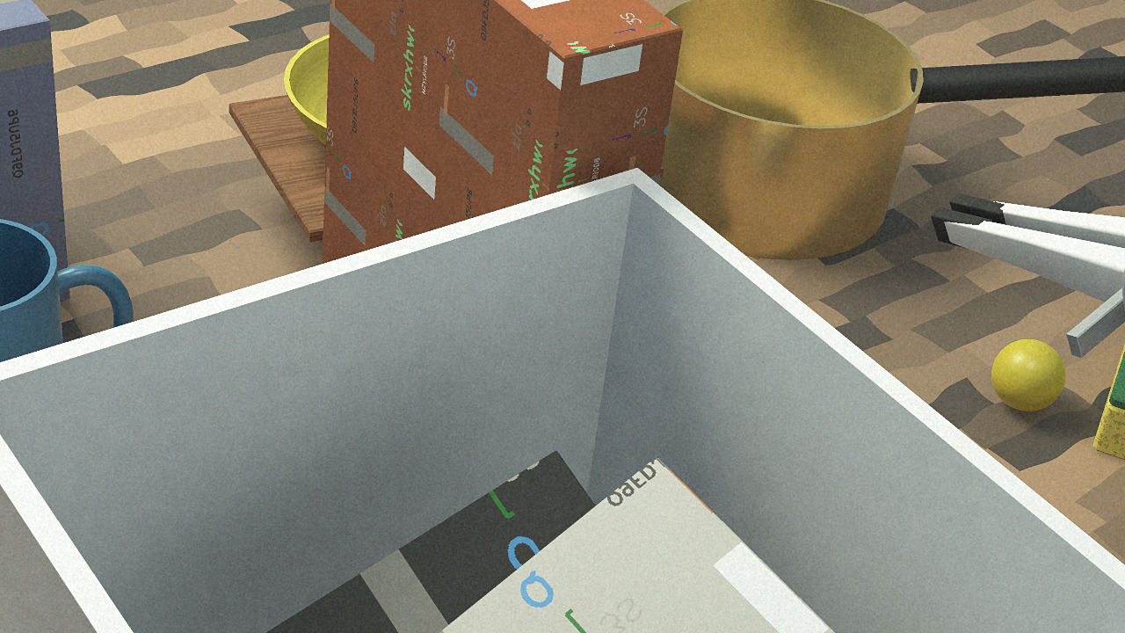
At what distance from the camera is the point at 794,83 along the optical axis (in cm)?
123.2

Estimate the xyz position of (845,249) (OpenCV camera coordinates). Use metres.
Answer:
(0.174, -0.041, 1.138)

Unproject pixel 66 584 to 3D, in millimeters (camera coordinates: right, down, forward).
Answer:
(-150, 81, 558)

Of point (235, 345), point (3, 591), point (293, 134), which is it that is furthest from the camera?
point (293, 134)

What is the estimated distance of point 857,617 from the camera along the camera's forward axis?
72.7cm

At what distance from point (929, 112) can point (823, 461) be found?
2.049 feet

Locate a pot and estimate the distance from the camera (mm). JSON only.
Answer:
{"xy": [815, 83], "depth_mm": 1226}

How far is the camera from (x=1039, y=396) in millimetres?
1008

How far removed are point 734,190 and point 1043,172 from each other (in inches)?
10.27

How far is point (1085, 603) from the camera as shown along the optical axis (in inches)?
24.42

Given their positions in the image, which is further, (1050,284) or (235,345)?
(1050,284)

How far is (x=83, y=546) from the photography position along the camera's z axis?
696 millimetres

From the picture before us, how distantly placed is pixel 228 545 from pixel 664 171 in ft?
1.532

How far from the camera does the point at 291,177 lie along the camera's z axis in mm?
1031

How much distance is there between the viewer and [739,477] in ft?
2.513

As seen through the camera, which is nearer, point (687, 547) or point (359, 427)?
point (687, 547)

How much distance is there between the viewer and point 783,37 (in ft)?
3.988

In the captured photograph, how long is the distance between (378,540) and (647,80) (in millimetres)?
228
